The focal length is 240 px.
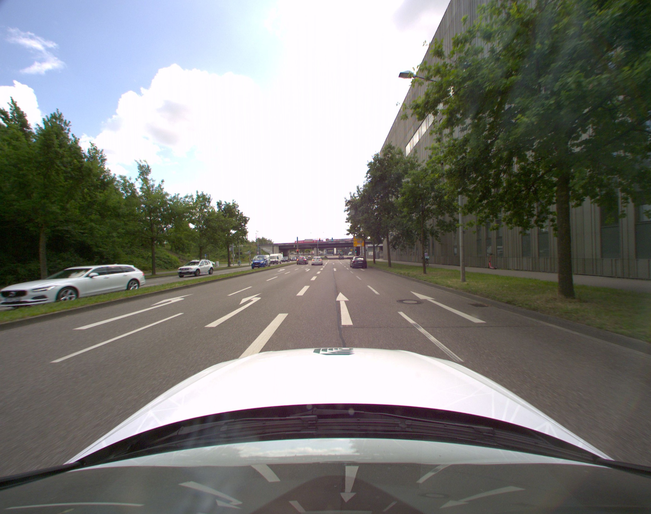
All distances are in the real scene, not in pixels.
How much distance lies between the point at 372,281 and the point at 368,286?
2419mm

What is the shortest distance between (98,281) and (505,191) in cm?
1680

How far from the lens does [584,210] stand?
1244 centimetres

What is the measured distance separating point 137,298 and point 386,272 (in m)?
17.4

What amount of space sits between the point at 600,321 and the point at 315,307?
6.14 meters

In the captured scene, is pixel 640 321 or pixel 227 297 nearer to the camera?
pixel 640 321

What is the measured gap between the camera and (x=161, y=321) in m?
5.88

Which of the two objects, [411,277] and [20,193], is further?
[20,193]

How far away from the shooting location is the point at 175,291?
11.2m

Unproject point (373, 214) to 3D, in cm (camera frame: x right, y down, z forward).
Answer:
(428, -399, 2415)

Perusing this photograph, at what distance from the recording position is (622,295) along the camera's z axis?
7.11m

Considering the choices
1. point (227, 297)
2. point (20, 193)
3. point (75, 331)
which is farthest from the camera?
point (20, 193)

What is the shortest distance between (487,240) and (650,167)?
13759 mm

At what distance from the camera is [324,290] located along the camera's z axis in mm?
10991

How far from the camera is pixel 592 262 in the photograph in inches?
479

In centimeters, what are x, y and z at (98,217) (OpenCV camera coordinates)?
(-2167, -351, 2277)

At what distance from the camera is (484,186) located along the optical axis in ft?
29.9

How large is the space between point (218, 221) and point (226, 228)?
182 centimetres

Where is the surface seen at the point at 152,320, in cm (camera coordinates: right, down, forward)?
(-435, 157, 598)

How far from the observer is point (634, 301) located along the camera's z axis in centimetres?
624

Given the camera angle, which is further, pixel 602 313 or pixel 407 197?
pixel 407 197

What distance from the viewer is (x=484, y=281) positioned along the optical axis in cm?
1138

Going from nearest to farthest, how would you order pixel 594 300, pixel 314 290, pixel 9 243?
pixel 594 300, pixel 314 290, pixel 9 243
